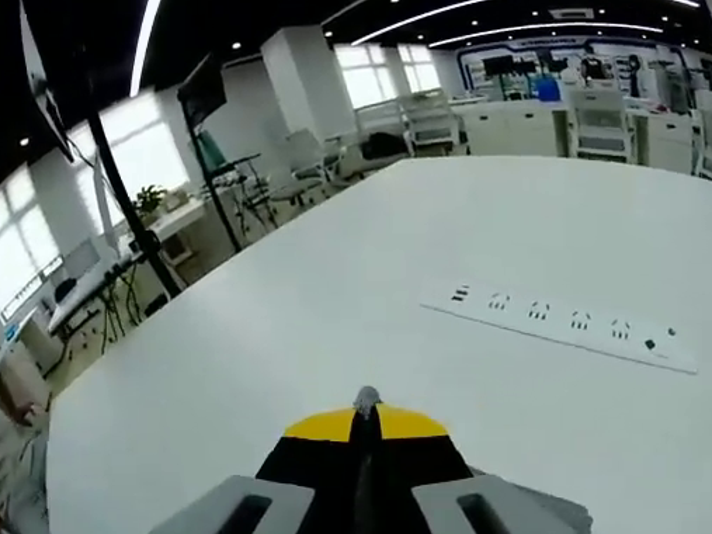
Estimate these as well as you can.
How far from the camera would you say point (289, 236) is?
around 601 millimetres
checking depth order, point (180, 411) or point (297, 108) nearer the camera?
point (180, 411)
Estimate the true distance between point (124, 121) and point (297, 108).
around 2699 millimetres
Find the depth of point (124, 121).
around 2993 millimetres
Which object has the greater depth, point (518, 406) or point (214, 394)?
point (214, 394)
depth of point (528, 280)
around 274 millimetres
